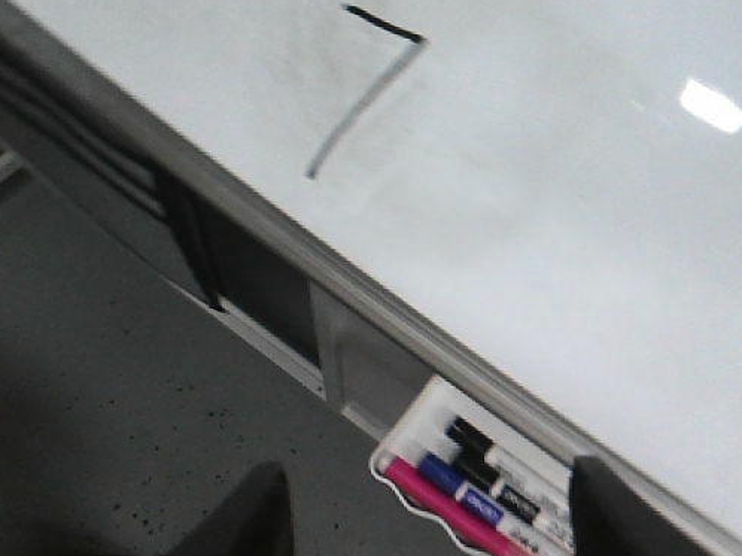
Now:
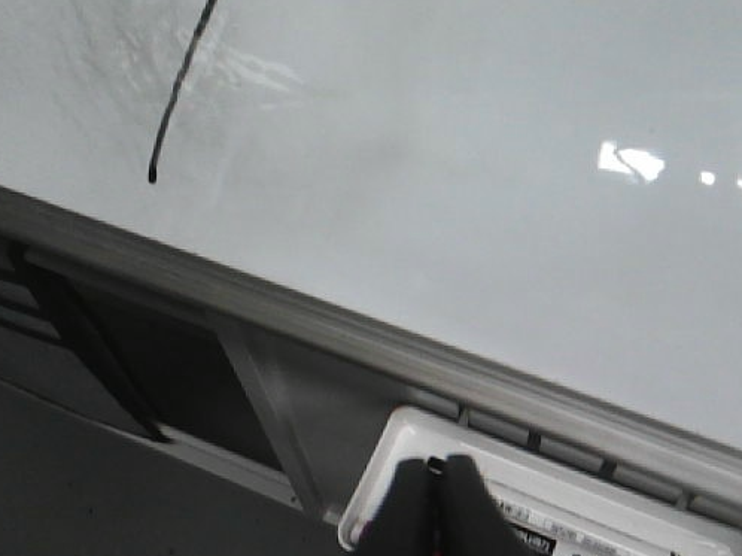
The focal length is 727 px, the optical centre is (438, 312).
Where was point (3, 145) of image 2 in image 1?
[192, 101]
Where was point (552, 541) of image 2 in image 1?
[539, 519]
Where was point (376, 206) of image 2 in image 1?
[490, 262]
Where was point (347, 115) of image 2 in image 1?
[490, 186]
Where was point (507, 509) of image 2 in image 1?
[511, 482]
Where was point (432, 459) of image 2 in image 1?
[458, 419]
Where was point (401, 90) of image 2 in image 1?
[540, 184]
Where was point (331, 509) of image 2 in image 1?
[350, 405]
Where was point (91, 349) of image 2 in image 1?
[186, 229]
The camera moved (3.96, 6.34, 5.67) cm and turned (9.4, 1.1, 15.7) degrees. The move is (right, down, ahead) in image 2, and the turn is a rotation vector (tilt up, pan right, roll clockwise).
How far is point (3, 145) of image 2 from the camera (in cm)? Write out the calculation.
In image 1: (192, 101)
Lens distortion: small
With the camera's turn undone = (192, 101) rotated by (-9.4, -1.1, -15.7) degrees = (152, 297)
Parallax in y = 297 - 145 = 152 px
Pixels from centre = 297 - 312 = -15 px
Depth = (focal length · move down - pixels from centre · move ahead) / parallax = (727 · 6.34 - (-15) · 5.67) / 152 = (4609.18 - (-85.05)) / 152 = 4694.23 / 152 = 30.9 cm
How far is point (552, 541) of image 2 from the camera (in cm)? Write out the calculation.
In image 1: (539, 519)
Lens distortion: small
With the camera's turn undone = (539, 519) rotated by (-9.4, -1.1, -15.7) degrees = (603, 617)
Parallax in y = 617 - 541 = 76 px
Pixels from centre = 617 - 312 = 305 px
Depth = (focal length · move down - pixels from centre · move ahead) / parallax = (727 · 6.34 - 305 · 5.67) / 76 = (4609.18 - 1729.35) / 76 = 2879.83 / 76 = 37.9 cm
